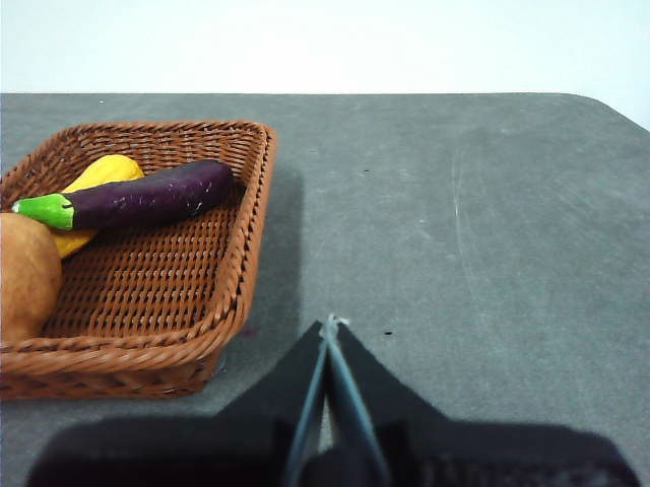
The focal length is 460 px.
- Which is nearer to us in this shot, the spot at (295,228) or the spot at (346,91)?
A: the spot at (346,91) B: the spot at (295,228)
- B
- Tell me the distance between the camera and the spot at (338,466).
A: 10.0 centimeters B: 6.8 centimeters
- A
- Next, the distance between the spot at (295,228) and the spot at (346,91).
A: 38.5 centimeters B: 11.8 centimeters C: 6.5 centimeters D: 21.3 centimeters
- A
